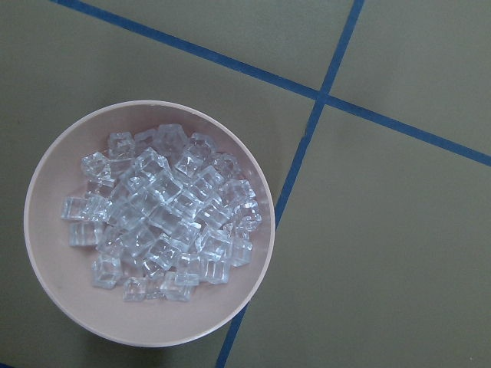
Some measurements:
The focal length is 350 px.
A snug case is made for the pink bowl located at column 156, row 323 and another for the ice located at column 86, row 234. Which case should the gripper reach for to store the ice, the bigger box or the smaller box?
(A) the smaller box
(B) the bigger box
A

Does the part of the pink bowl located at column 156, row 323 lie within pixel columns width / 2 to width?
(A) no
(B) yes
A

Which side should I shove the ice from, right or left, so it slides out of the frame across the closer side edge?
(A) left
(B) right
B

